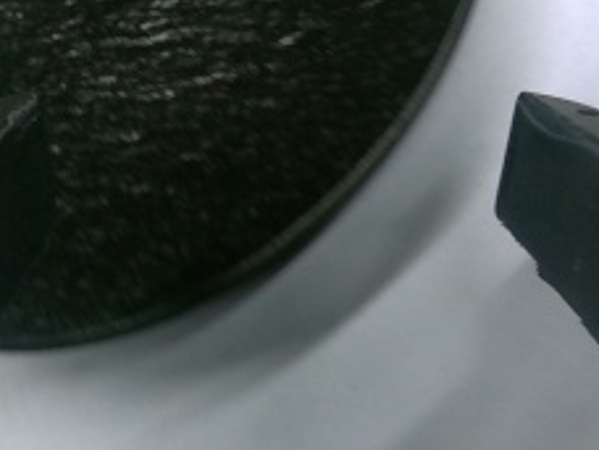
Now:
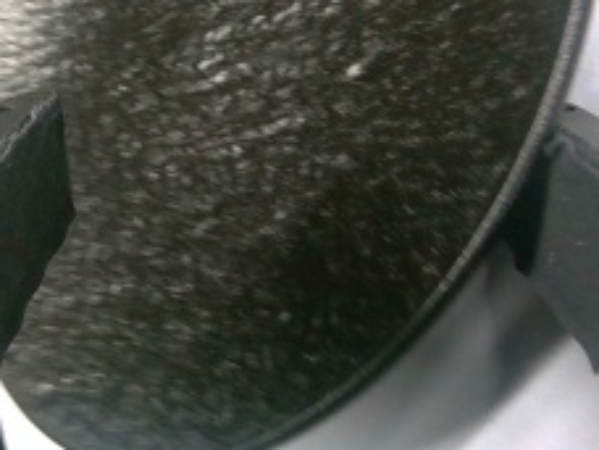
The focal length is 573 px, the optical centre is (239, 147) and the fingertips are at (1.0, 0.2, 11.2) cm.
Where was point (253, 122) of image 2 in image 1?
[188, 74]
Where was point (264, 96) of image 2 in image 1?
[201, 54]
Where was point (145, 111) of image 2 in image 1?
[79, 58]
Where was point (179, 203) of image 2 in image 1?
[103, 135]
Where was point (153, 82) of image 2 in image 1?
[91, 35]
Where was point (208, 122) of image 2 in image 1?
[143, 71]
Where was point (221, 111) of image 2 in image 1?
[158, 64]
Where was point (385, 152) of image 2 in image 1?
[308, 95]
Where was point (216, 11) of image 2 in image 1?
out of view
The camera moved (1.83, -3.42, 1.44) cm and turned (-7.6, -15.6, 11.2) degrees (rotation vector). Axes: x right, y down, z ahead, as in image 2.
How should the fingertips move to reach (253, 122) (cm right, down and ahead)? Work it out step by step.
Same point in image 1: (188, 74)
Lens distortion: small
With the camera's turn undone = (188, 74) rotated by (7.6, 15.6, -11.2) degrees = (324, -10)
Shift in y = -10 - 122 = -132 px
Pixels from centre = -10 - 147 = -157 px
Depth = (focal length × move down - pixels from centre × move ahead) / shift = (573 × (-3.42) - (-157) × 1.44) / (-132) = (-1959.66 - (-226.08)) / (-132) = -1733.58 / (-132) = 13.1 cm
Right of the camera = (x - centre x) × depth / focal length = (253 - 239) × 13.1 / 573 = 0.3 cm
Down from the camera = (y - centre y) × depth / focal length = (122 - 147) × 13.1 / 573 = -0.6 cm
From the fingertips = (right, down, depth) - fingertips = (0.3, -0.6, 13.1) - (1.0, 0.2, 11.2) = (-0.7, -0.8, 1.9) cm
Between the fingers? no
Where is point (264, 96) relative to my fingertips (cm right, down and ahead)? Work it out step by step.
Same point in image 1: (201, 54)
Lens distortion: small
With the camera's turn undone = (201, 54) rotated by (7.6, 15.6, -11.2) degrees = (333, -34)
Shift in y = -34 - 96 = -130 px
Pixels from centre = -34 - 147 = -181 px
Depth = (focal length × move down - pixels from centre × move ahead) / shift = (573 × (-3.42) - (-181) × 1.44) / (-130) = (-1959.66 - (-260.64)) / (-130) = -1699.02 / (-130) = 13.1 cm
Right of the camera = (x - centre x) × depth / focal length = (264 - 239) × 13.1 / 573 = 0.6 cm
Down from the camera = (y - centre y) × depth / focal length = (96 - 147) × 13.1 / 573 = -1.2 cm
From the fingertips = (right, down, depth) - fingertips = (0.6, -1.2, 13.1) - (1.0, 0.2, 11.2) = (-0.4, -1.4, 1.9) cm
Between the fingers? no
